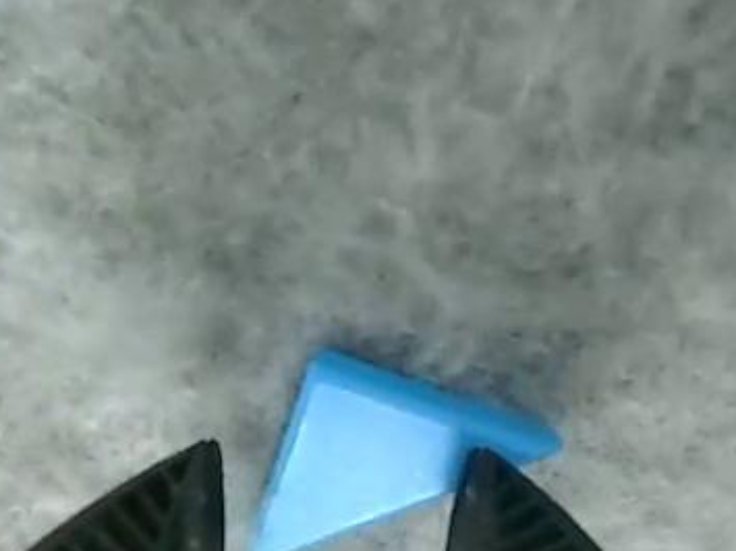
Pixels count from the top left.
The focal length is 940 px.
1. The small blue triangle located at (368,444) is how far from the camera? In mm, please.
118
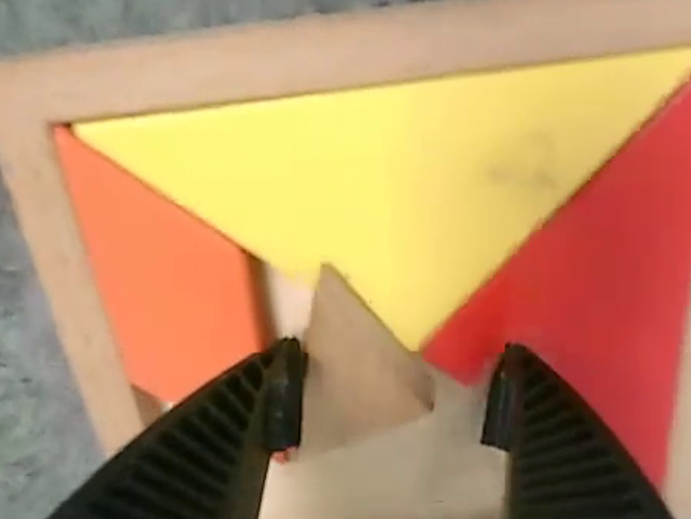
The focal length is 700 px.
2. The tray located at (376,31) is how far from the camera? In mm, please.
107
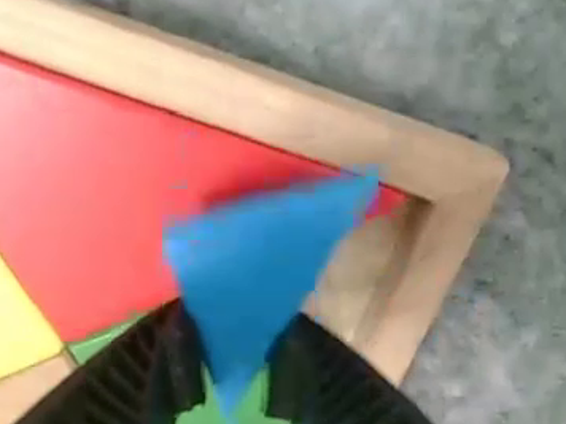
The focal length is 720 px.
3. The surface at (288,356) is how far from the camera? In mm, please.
113
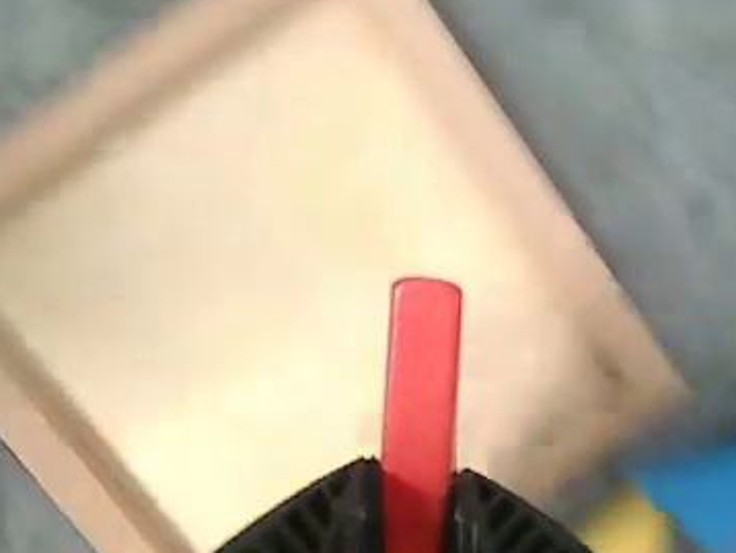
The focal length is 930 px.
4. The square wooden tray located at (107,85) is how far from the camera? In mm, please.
203
